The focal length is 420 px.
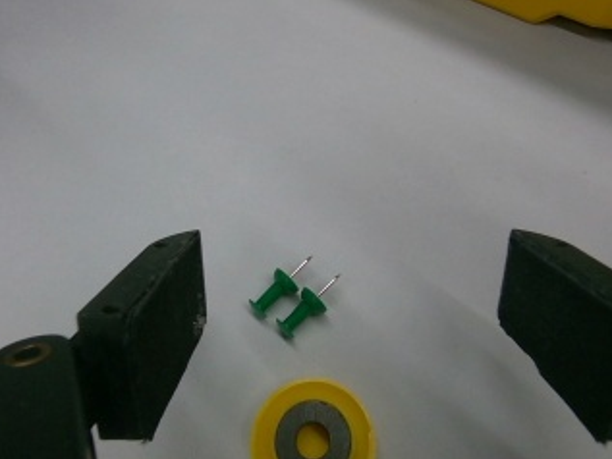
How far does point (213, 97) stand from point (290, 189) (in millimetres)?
59

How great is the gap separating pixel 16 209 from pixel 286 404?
11.6 centimetres

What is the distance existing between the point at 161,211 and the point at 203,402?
0.065 m

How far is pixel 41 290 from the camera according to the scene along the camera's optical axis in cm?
12.8

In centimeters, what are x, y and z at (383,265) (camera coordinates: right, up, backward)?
(2.3, -1.1, -12.7)

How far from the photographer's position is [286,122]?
162 mm

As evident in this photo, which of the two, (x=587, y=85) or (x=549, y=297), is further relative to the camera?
(x=587, y=85)

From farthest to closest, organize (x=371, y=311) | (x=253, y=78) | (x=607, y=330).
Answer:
(x=253, y=78), (x=371, y=311), (x=607, y=330)

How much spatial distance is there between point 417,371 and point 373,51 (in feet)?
0.453

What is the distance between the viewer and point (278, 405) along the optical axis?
10.1 centimetres

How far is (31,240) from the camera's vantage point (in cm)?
13.8

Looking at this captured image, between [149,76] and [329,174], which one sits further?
[149,76]

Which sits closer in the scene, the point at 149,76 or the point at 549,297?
the point at 549,297

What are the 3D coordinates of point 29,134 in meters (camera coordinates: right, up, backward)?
(-0.108, 0.038, -0.166)

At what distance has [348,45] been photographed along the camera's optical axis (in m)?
0.187

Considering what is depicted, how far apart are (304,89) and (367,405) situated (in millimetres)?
123

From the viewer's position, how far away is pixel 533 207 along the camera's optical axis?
136 mm

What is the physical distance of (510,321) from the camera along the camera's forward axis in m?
0.091

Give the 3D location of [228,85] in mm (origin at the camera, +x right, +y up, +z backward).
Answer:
(-32, 60, -176)

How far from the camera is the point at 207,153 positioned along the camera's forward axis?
0.155 meters

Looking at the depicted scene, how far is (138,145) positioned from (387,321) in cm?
11.2

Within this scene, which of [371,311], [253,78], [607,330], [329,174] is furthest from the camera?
[253,78]

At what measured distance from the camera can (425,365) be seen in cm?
11.0
